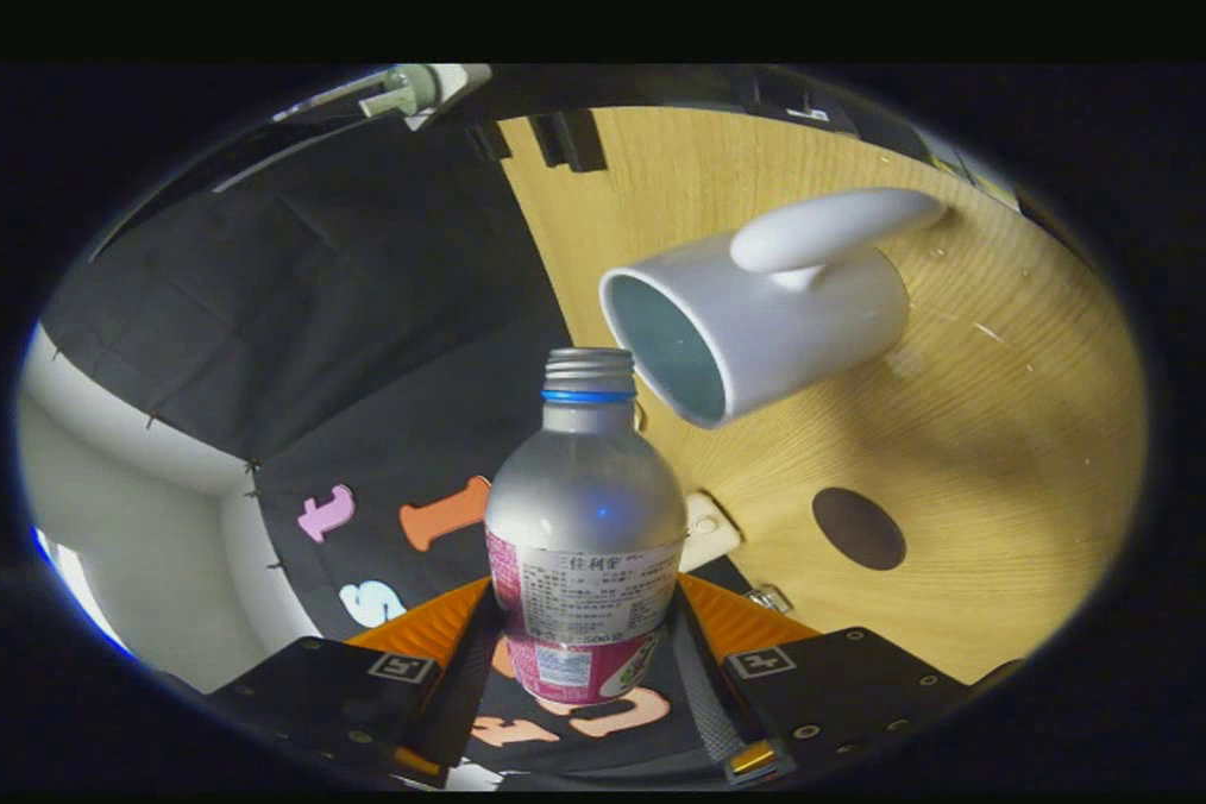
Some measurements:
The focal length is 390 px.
Do you think the silver bottle or the dark round coaster is closer to the camera?
The silver bottle.
What's the actual width across the silver bottle (millimetres)?
59mm.
